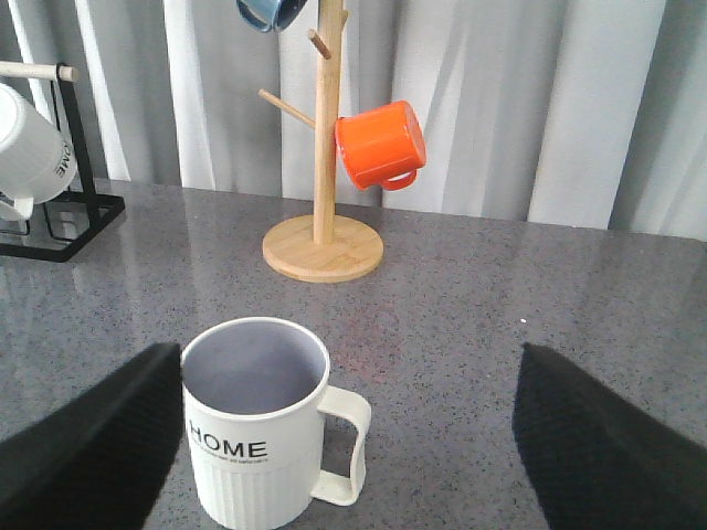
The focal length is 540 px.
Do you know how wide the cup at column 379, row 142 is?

8.2 cm

